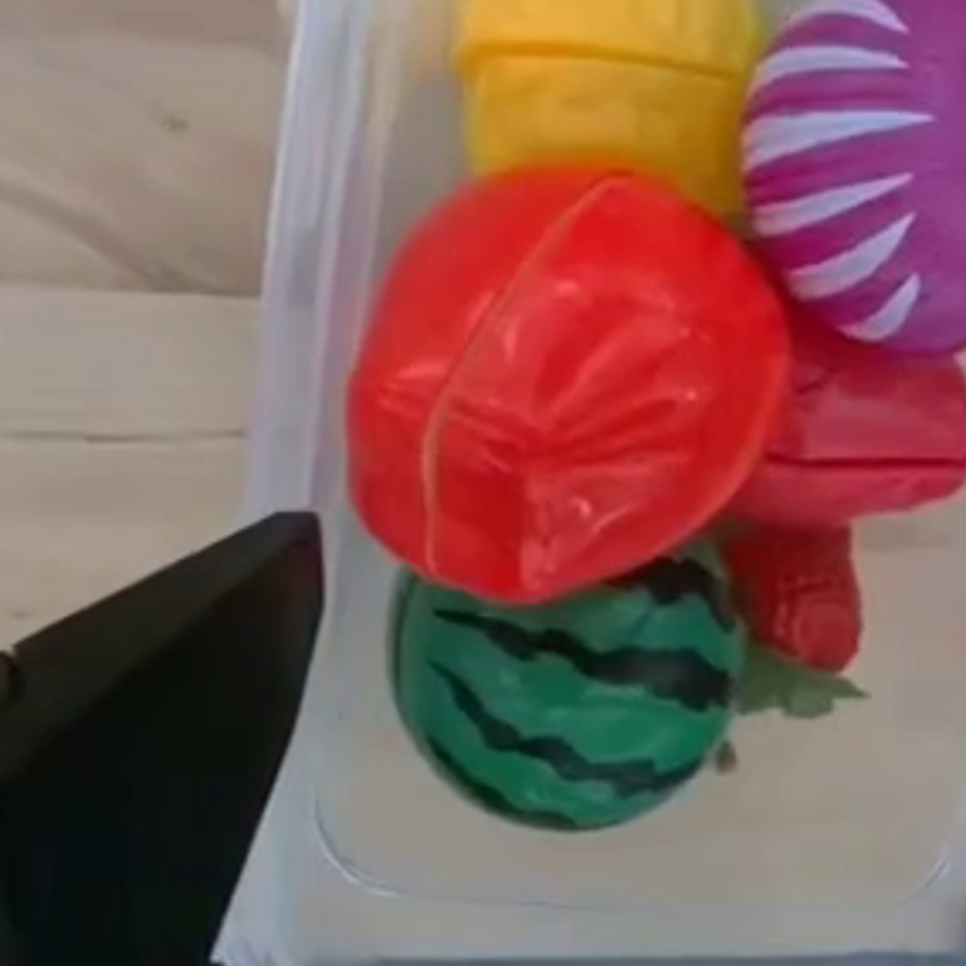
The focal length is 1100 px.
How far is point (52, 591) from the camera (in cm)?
22.0
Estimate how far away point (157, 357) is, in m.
0.212
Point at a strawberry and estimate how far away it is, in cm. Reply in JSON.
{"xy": [798, 584], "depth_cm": 19.6}
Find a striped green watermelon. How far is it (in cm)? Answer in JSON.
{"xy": [564, 696], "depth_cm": 17.1}
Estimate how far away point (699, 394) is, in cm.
14.1
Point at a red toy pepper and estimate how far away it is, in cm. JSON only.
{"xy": [571, 364], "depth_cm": 13.8}
